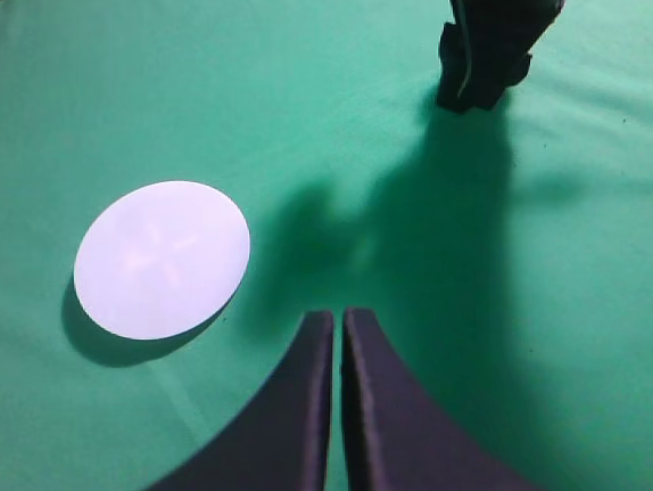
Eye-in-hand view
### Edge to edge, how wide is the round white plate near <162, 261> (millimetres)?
120 mm

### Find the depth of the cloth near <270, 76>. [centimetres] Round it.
46 cm

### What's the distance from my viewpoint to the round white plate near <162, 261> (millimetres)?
381 mm

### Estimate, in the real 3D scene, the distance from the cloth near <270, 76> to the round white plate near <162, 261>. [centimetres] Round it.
18 cm

